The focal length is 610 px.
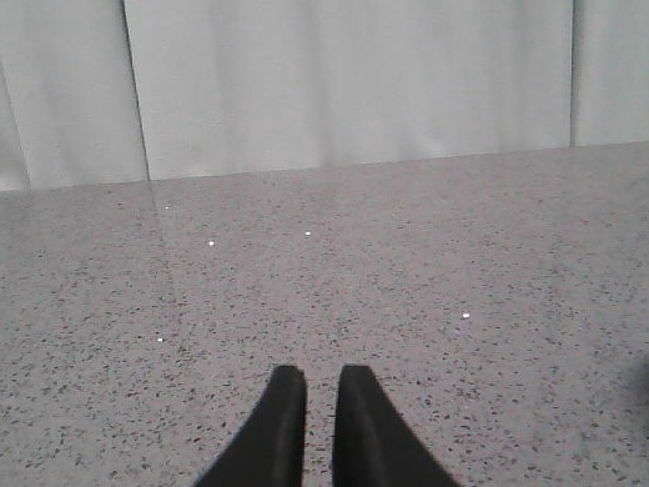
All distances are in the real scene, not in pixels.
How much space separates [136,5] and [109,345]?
36.0cm

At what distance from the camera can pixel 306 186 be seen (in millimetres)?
569

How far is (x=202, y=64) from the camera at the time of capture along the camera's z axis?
1.908ft

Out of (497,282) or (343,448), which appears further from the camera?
(497,282)

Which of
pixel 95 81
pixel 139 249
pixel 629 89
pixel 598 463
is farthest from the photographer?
pixel 629 89

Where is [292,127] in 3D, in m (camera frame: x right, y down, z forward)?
(-0.032, -0.117, 0.619)

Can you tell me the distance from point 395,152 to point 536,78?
0.156 m

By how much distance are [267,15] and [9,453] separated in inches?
17.45

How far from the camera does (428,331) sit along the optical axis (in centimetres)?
32.1

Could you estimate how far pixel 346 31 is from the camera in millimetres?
608

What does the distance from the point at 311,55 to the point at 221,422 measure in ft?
1.395

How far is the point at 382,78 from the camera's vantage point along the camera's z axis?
619mm

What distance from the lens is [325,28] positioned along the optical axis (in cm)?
60.3

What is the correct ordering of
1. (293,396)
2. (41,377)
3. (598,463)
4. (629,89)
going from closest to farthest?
(293,396), (598,463), (41,377), (629,89)

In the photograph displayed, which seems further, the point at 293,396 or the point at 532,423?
the point at 532,423

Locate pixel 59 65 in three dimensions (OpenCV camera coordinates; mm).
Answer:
(-247, -166, 574)

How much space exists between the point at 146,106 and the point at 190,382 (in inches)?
14.89

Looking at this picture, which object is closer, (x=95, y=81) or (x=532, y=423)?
(x=532, y=423)

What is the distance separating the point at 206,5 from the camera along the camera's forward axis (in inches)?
22.09

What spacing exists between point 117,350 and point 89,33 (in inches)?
14.32

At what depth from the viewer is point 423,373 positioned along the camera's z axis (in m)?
0.287

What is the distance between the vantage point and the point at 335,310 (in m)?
0.348

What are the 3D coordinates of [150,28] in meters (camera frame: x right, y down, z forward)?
(-0.161, -0.199, 0.567)
